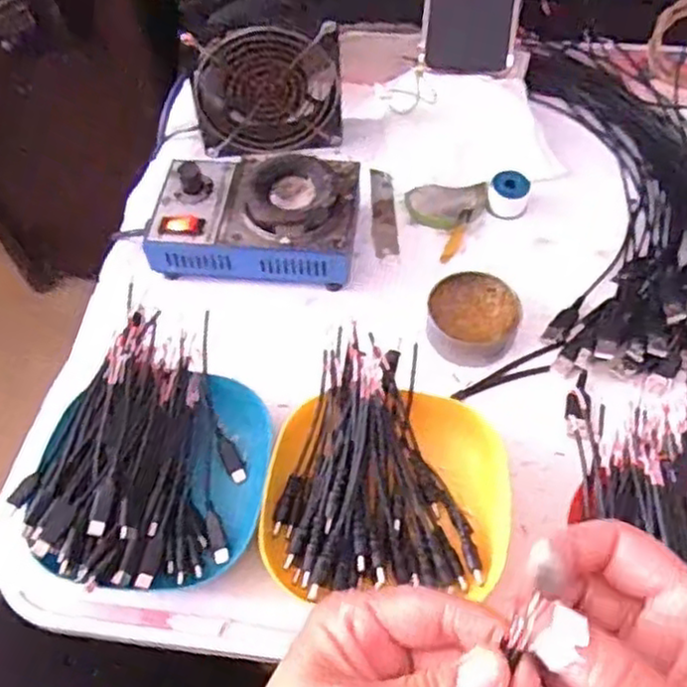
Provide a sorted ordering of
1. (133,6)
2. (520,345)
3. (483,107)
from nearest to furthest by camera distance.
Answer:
1. (520,345)
2. (483,107)
3. (133,6)

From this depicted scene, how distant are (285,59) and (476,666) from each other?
1.558 ft

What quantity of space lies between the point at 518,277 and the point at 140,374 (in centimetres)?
27.9

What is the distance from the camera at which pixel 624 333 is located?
1.590 ft

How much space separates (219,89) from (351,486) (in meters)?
0.34

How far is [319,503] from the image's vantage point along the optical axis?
0.42 metres

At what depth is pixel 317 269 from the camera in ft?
1.72

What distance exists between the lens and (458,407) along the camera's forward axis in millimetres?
452

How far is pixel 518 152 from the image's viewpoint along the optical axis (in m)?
0.60

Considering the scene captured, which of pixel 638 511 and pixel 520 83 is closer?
pixel 638 511

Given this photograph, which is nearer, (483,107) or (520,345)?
(520,345)

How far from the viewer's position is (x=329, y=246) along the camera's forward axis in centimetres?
51.3

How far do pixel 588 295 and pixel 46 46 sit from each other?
2.015 feet

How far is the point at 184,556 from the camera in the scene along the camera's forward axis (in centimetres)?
40.8

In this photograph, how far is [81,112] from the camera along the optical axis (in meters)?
0.84

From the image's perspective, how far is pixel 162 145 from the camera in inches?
24.88

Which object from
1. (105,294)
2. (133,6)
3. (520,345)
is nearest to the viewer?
(520,345)

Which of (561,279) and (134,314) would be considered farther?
(561,279)

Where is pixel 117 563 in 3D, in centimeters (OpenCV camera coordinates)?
(-12.4, 12.1, 39.5)

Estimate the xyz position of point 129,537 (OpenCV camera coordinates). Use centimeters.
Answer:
(-11.9, 10.8, 39.9)

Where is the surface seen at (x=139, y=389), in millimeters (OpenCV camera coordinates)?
(-128, 29, 453)

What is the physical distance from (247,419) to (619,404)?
0.23 meters

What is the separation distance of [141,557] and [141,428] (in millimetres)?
79
